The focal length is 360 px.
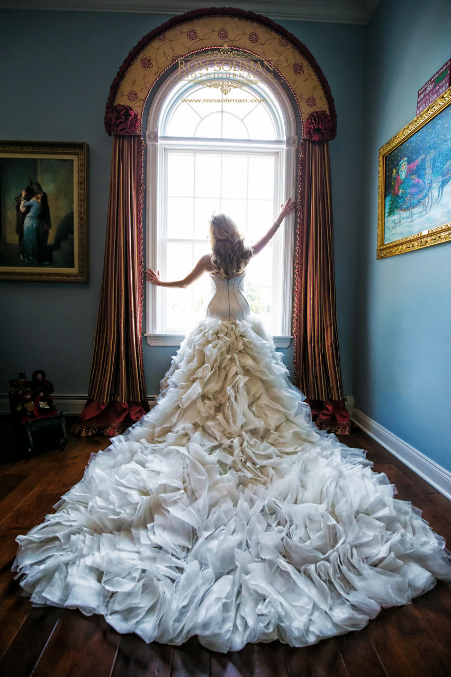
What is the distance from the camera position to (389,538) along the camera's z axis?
4.90 ft

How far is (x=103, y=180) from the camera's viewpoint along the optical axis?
10.4ft

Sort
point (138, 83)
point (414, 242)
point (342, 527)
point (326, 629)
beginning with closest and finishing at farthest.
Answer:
1. point (326, 629)
2. point (342, 527)
3. point (414, 242)
4. point (138, 83)

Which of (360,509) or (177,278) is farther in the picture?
(177,278)

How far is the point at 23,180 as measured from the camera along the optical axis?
10.4 ft

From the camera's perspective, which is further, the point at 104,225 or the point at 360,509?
the point at 104,225

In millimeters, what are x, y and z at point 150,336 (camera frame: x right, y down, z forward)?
(-679, -21, 3252)

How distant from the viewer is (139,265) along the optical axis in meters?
3.12

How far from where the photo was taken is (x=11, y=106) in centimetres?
313

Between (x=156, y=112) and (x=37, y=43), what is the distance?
1157 mm

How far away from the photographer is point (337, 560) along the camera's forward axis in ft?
4.53

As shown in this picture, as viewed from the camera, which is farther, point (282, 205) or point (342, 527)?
point (282, 205)

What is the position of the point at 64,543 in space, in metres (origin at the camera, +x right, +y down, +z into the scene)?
(-0.66, 0.84, 1.49)

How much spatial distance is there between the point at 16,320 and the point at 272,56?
3211 mm

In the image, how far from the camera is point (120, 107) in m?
2.97

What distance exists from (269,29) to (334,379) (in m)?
3.02

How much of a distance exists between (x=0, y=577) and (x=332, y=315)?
8.96ft

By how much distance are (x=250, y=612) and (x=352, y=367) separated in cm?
252

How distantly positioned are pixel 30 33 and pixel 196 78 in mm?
1448

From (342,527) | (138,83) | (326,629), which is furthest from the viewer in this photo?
(138,83)

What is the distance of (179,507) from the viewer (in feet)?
5.24

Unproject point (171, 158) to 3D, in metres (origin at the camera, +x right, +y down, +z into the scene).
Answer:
(-0.49, -1.66, 3.33)

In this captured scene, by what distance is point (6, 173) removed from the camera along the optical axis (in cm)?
317
